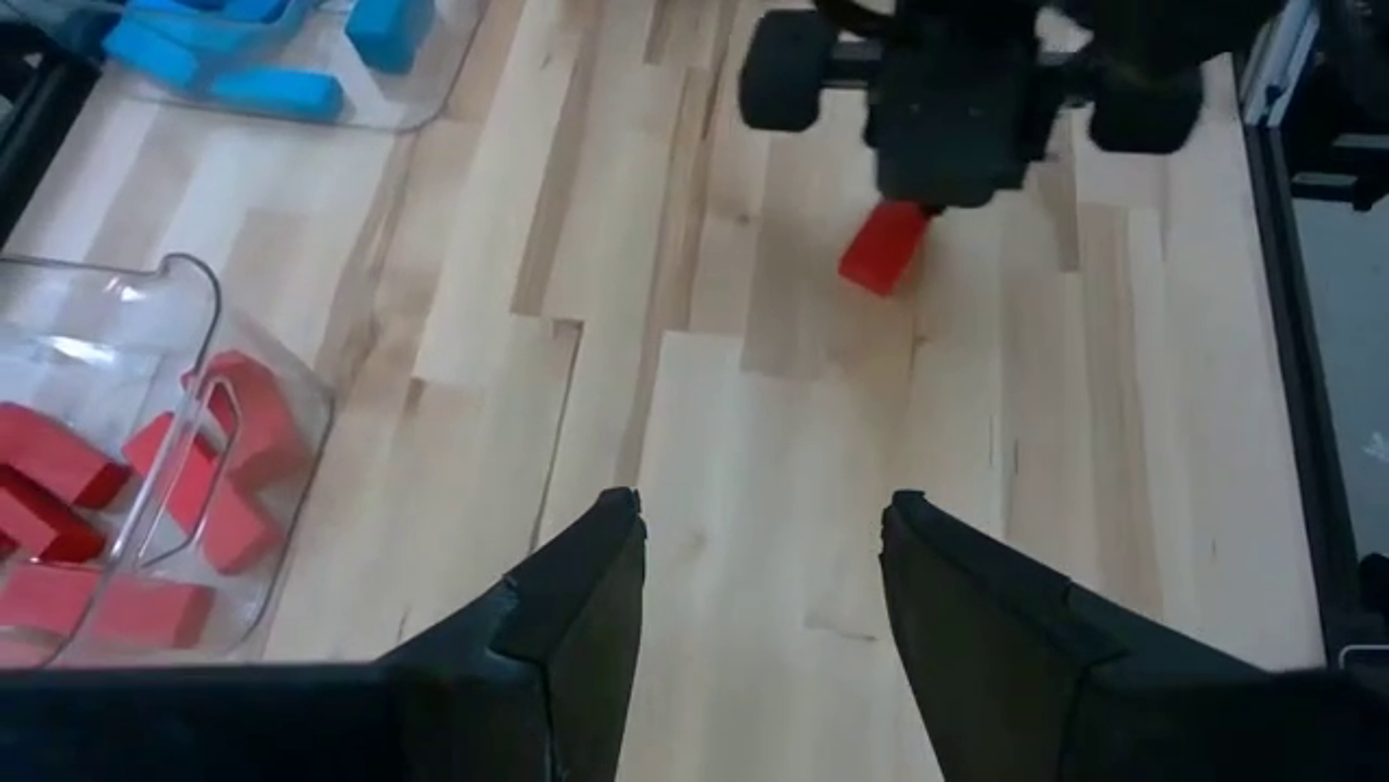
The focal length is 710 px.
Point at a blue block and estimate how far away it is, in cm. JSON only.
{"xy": [378, 42], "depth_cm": 42.8}
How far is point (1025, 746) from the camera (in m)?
0.07
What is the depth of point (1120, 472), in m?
0.34
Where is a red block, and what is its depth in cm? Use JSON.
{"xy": [40, 522], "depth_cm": 32.7}
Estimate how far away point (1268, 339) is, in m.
0.36
